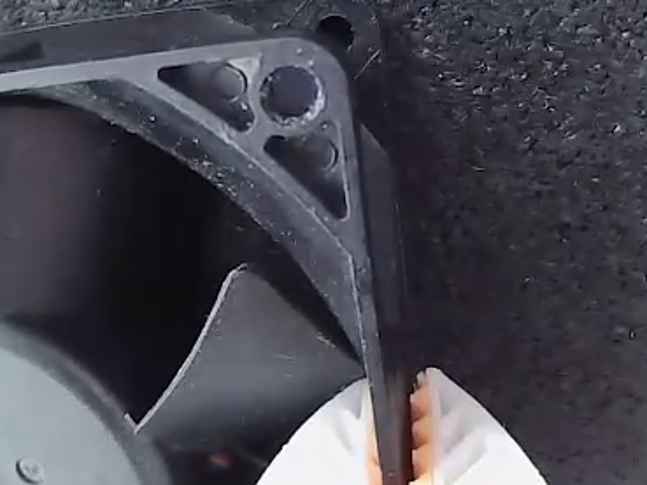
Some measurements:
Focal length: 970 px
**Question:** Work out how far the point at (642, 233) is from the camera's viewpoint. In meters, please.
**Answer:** About 0.106 m.

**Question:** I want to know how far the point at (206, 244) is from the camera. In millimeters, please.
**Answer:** About 110 mm.

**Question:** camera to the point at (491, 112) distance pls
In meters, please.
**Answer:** About 0.106 m.

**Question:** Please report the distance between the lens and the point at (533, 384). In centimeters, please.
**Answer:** About 11.7 cm.

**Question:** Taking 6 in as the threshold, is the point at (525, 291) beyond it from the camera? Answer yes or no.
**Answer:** No.

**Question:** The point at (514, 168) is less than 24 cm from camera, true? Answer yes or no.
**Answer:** Yes.

